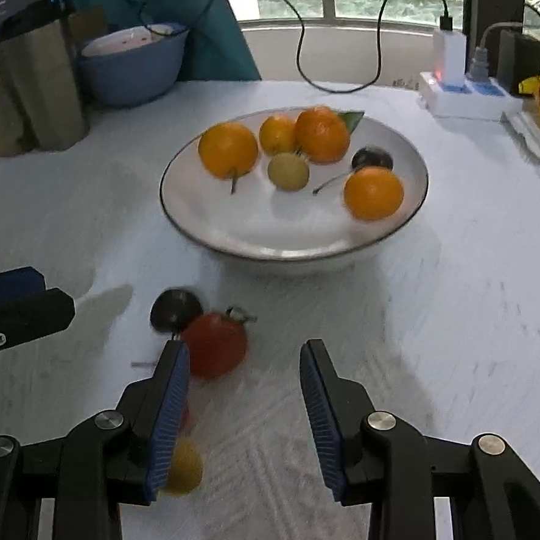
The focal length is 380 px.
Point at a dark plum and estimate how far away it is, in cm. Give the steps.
Location: (176, 308)
Endpoints: (153, 328), (195, 292)
Size in pixels = sqrt((195 - 153)**2 + (328 - 292)**2) = 55 px
Real size ~ 2.9 cm
Distance = focal length * real size / size in pixels = 380 * 2.9 / 55 = 20.0 cm
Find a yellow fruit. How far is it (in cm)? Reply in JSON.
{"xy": [184, 467], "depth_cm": 12.7}
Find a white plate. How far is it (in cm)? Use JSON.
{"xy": [413, 200], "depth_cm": 20.7}
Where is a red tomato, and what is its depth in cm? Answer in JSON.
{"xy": [215, 343], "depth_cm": 16.0}
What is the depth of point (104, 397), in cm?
17.2
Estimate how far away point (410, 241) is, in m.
0.215
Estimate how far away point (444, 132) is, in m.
0.305
